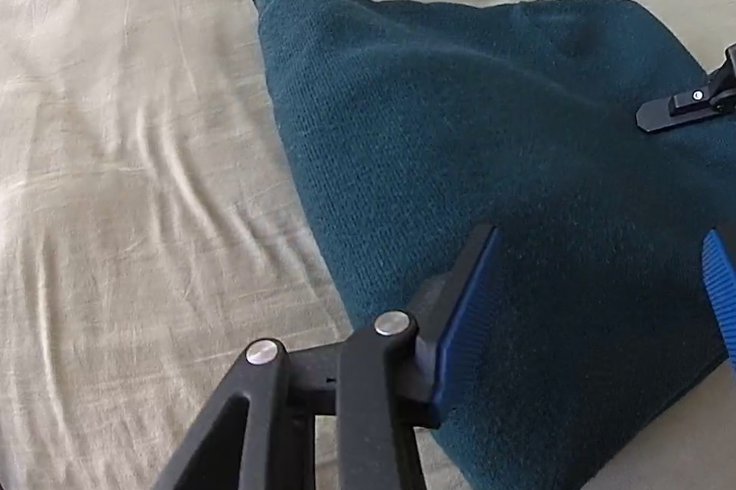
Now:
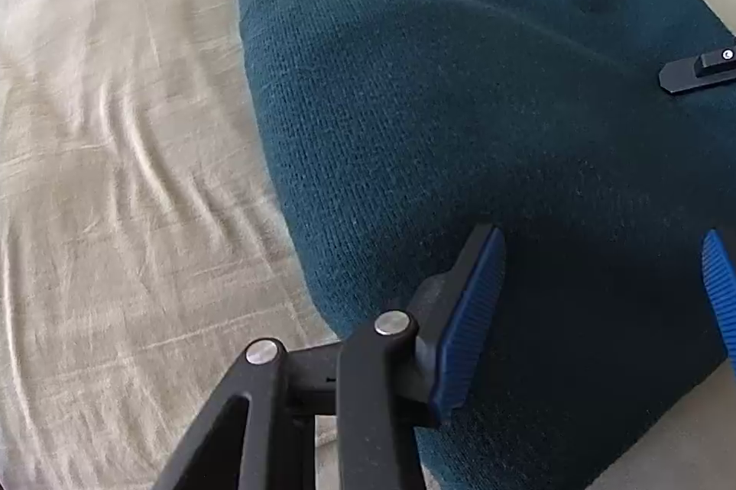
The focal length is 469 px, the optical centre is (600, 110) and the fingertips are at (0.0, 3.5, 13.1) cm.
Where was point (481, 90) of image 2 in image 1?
[483, 136]
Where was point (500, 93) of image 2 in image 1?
[500, 138]
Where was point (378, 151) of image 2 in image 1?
[397, 199]
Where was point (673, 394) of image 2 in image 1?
[664, 396]
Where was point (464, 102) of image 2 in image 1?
[469, 149]
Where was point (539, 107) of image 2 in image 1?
[535, 150]
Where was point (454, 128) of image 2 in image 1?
[462, 172]
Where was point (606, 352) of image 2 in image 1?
[601, 354]
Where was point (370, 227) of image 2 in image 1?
[395, 266]
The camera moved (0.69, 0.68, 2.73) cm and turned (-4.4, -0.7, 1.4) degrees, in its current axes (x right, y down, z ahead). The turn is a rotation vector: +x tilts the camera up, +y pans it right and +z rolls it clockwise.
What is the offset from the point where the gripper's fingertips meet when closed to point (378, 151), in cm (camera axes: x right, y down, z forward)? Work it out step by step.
Same point in image 1: (397, 199)
Lens distortion: too large to triangulate
Depth by eye ≈ 12.8 cm
Right of the camera ≈ -6.6 cm
Down from the camera ≈ 1.2 cm
Offset = (right, down, depth) - fingertips = (-6.6, 1.2, 12.8) - (0.0, 3.5, 13.1) = (-6.6, -2.3, -0.3) cm
Is that point where the fingertips would close? no
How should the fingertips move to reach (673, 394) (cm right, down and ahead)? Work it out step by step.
Same point in image 1: (664, 396)
Lens distortion: too large to triangulate
Depth by eye ≈ 13.1 cm
Right of the camera ≈ 2.4 cm
Down from the camera ≈ 9.2 cm
Offset = (right, down, depth) - fingertips = (2.4, 9.2, 13.1) - (0.0, 3.5, 13.1) = (2.4, 5.7, 0.0) cm
Is that point where the fingertips would close? no
